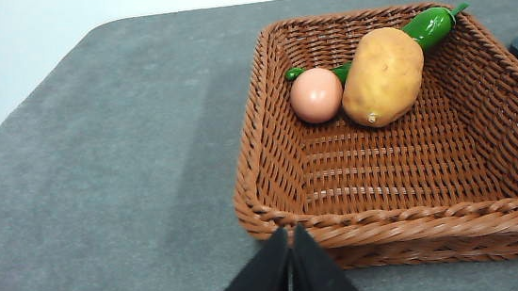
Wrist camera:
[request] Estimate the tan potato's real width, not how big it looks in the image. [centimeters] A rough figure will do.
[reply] 5 cm
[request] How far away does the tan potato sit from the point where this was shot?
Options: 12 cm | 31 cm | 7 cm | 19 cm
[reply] 31 cm
